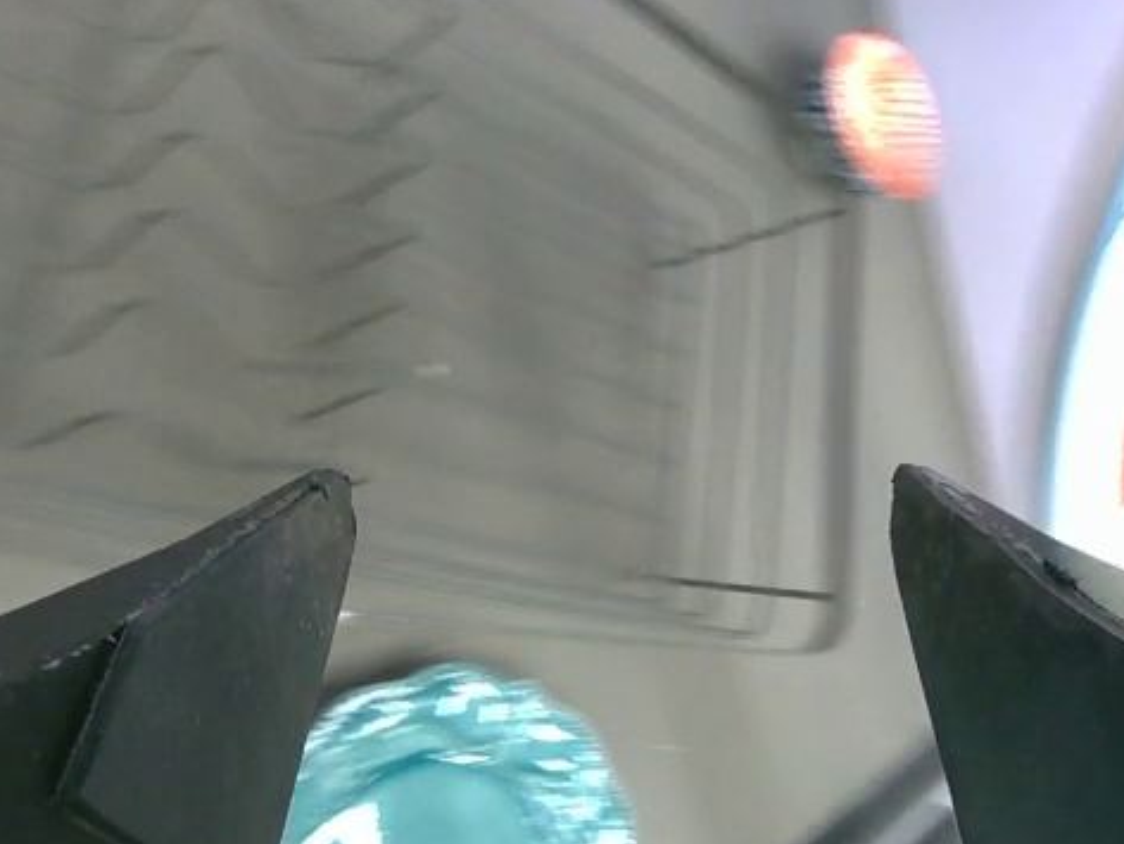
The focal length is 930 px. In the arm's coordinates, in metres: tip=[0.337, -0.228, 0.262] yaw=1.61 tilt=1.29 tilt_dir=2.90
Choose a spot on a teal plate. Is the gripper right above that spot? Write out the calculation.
Teal plate: pixel (459, 809)
Going straight down, the gripper lands at: (140, 580)
Gap right in the image ≈ 0.134 m
Gap up in the image ≈ -0.083 m
Image right, in the arm's axes = (cos(yaw), sin(yaw)) = (cos(1.61), sin(1.61)) = (-0.039, 0.999)
Image up, in the arm's axes = (-sin(yaw), cos(yaw)) = (-0.999, -0.039)
Move = gap right × image right + gap up × image up = 0.134 × (-0.039, 0.999) + (-0.083) × (-0.999, -0.039) = (0.078, 0.137) m
Goal = tip + move = (0.337, -0.228) + (0.078, 0.137) = (0.415, -0.091) m
Distance to move = √(0.078² + 0.137²) = 0.158 m
Lined up (within 0.02 m)? 0.158 ≥ 0.02, so no
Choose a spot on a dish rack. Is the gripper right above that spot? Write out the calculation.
Dish rack: pixel (222, 203)
Going straight down, the gripper lands at: (140, 580)
Gap right in the image ≈ 0.007 m
Gap up in the image ≈ 0.146 m
Image right, in the arm's axes = (cos(yaw), sin(yaw)) = (cos(1.61), sin(1.61)) = (-0.039, 0.999)
Image up, in the arm's axes = (-sin(yaw), cos(yaw)) = (-0.999, -0.039)
Move = gap right × image right + gap up × image up = 0.007 × (-0.039, 0.999) + 0.146 × (-0.999, -0.039) = (-0.146, 0.001) m
Goal = tip + move = (0.337, -0.228) + (-0.146, 0.001) = (0.191, -0.227) m
Distance to move = √((-0.146)² + 0.001²) = 0.146 m
Lined up (within 0.02 m)? 0.146 ≥ 0.02, so no
